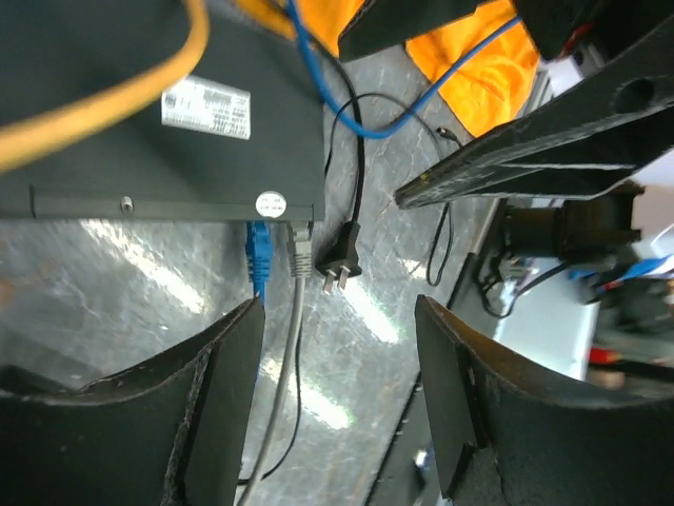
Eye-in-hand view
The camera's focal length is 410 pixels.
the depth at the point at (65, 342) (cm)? 17.4
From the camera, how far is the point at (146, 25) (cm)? 16.9
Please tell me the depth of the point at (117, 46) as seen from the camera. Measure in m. 0.161
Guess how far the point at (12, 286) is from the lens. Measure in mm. 159
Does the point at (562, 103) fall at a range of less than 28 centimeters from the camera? Yes.
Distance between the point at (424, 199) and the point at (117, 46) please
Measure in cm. 13.5
